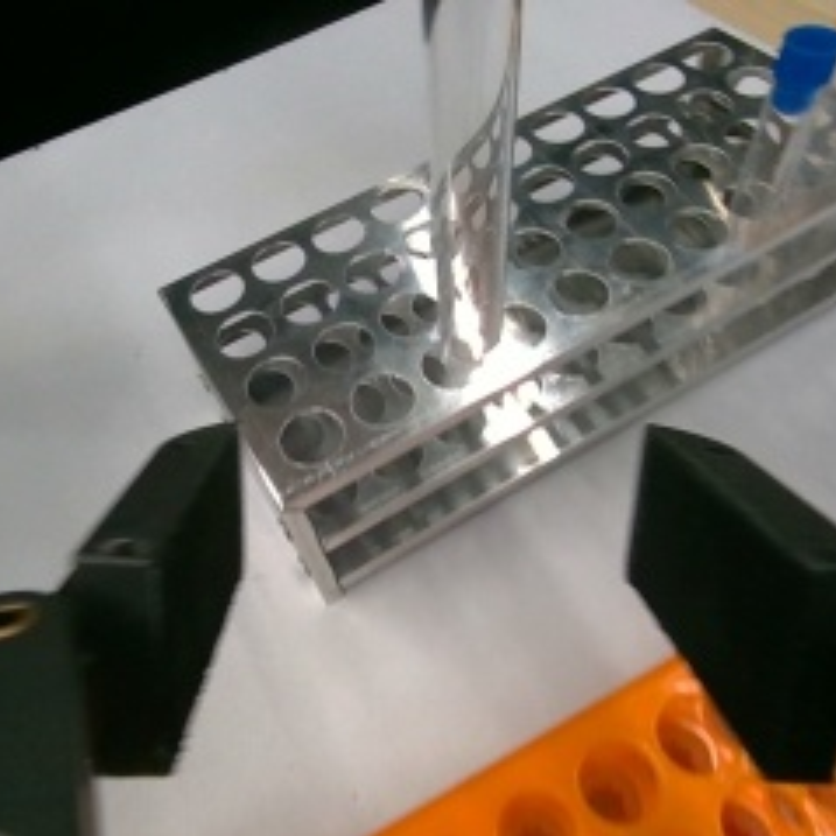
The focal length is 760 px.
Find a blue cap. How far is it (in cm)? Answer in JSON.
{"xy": [813, 43], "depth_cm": 20.6}
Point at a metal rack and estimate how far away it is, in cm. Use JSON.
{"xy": [397, 438], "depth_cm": 21.3}
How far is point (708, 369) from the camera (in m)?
0.285
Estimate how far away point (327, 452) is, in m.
0.215
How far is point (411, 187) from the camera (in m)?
0.274
